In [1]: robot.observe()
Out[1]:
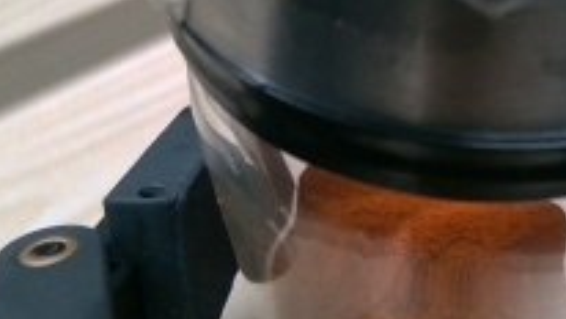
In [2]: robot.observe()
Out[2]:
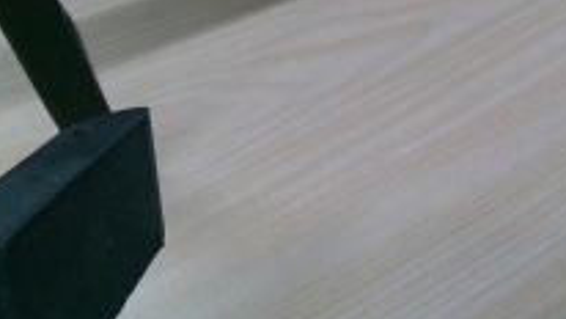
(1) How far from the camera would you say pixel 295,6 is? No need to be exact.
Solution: about 13 inches
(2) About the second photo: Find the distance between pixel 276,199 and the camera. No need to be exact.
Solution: about 9 inches
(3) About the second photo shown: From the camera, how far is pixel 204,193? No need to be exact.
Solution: about 9 inches
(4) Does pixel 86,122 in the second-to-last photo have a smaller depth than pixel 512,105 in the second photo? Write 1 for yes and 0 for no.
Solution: 0
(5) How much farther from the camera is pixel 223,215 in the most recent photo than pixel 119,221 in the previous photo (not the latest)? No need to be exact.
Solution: 6 inches
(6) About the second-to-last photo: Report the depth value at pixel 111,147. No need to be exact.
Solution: about 11 inches
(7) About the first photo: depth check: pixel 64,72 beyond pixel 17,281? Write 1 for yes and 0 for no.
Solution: 1
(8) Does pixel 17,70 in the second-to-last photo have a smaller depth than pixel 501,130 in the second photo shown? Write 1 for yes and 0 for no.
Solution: 0
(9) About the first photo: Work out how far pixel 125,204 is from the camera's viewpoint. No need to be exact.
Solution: about 3 inches
